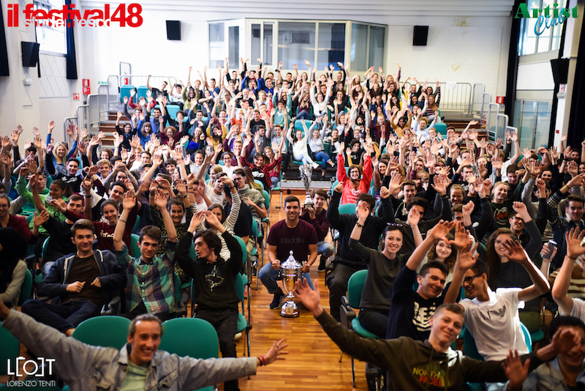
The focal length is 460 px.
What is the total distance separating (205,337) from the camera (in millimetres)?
2613

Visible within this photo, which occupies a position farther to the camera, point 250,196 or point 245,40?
point 245,40

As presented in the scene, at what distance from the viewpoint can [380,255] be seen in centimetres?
343

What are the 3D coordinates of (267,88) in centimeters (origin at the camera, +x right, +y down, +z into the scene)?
(-59, -250, 1079)

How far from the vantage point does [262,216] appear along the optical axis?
202 inches

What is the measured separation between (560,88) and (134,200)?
9450 mm

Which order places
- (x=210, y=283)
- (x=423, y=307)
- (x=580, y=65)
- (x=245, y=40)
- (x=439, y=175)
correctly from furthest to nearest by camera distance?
(x=245, y=40) → (x=580, y=65) → (x=439, y=175) → (x=210, y=283) → (x=423, y=307)

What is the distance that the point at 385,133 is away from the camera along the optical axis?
9.12m

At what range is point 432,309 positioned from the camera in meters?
2.76

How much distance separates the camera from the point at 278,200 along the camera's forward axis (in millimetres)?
8625

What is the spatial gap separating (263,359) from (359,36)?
12484 mm

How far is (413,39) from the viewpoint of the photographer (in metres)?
13.5

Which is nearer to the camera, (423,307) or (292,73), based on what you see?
(423,307)

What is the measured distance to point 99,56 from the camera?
13617 mm

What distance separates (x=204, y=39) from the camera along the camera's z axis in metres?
13.7

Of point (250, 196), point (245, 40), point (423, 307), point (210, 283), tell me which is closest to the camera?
point (423, 307)

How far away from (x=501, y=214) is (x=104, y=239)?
3752mm

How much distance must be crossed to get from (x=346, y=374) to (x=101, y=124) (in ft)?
34.8

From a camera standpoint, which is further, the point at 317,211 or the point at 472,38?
the point at 472,38

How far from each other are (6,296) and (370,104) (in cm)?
817

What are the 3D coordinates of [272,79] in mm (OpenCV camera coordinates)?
(-467, -2689, 10742)

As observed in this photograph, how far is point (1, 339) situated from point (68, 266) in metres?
0.88

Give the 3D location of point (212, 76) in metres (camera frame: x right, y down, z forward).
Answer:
(-2.40, -3.57, 13.91)
